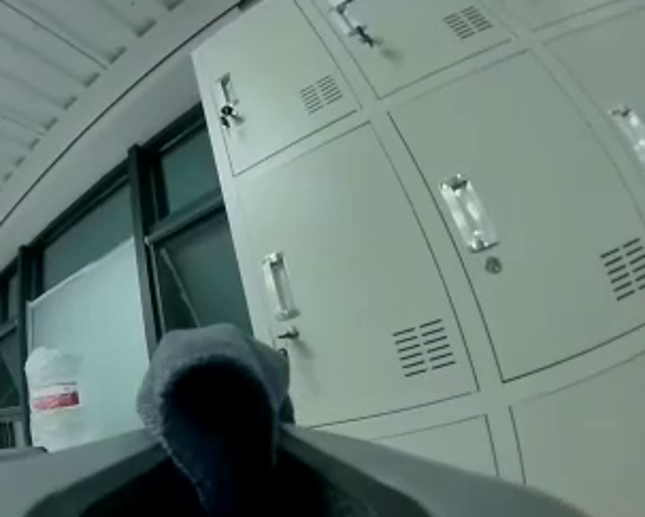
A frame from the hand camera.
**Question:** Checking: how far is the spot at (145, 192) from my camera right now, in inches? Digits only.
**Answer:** 68

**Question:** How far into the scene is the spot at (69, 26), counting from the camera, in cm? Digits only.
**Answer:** 114

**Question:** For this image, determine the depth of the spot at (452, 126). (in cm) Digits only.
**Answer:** 47

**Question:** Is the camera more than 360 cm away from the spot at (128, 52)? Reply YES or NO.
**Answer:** NO

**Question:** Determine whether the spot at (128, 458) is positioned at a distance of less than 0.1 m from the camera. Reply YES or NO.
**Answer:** YES

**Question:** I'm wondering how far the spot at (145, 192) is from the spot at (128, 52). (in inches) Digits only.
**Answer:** 34

